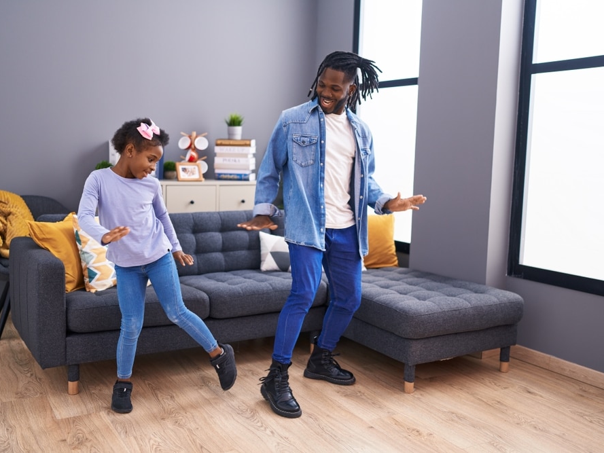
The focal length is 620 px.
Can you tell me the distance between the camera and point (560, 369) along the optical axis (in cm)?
327

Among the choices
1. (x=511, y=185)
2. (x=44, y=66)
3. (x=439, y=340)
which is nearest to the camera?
(x=439, y=340)

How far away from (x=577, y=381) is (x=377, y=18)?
2.90 metres

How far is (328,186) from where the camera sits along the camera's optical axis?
2740 millimetres

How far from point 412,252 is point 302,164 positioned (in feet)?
5.09

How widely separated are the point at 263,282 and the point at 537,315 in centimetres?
152

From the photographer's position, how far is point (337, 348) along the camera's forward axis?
3617 mm

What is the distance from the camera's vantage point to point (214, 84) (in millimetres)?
4801

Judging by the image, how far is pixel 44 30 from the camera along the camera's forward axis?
413 centimetres

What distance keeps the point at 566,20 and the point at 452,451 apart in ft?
7.55

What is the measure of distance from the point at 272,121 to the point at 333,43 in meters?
0.80

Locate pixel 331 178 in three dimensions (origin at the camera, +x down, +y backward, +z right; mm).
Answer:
(-211, -2736, 133)

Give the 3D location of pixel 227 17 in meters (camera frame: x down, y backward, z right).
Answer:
(-1.63, -4.80, -0.58)

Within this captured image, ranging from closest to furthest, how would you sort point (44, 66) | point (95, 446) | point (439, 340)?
point (95, 446) → point (439, 340) → point (44, 66)

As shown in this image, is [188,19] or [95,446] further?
[188,19]

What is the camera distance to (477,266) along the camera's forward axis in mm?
3515

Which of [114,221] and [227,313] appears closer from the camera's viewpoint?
[114,221]

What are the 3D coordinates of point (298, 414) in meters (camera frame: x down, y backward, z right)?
(0.80, -2.62, -0.01)

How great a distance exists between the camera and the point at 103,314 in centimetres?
283

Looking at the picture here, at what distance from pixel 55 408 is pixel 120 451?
54cm

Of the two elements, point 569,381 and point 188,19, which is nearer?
point 569,381

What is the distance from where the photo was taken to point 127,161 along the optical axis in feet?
8.28

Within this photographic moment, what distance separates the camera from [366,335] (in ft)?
10.5
